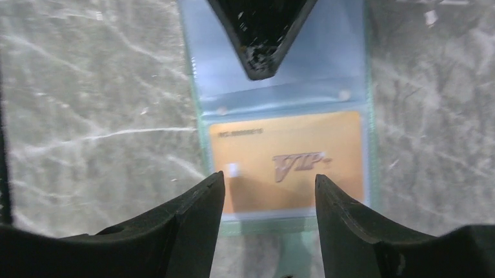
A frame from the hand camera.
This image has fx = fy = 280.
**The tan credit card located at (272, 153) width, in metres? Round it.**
0.06 m.

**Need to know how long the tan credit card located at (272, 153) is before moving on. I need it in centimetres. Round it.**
9 cm.

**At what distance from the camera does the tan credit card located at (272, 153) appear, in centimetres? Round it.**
17 cm.

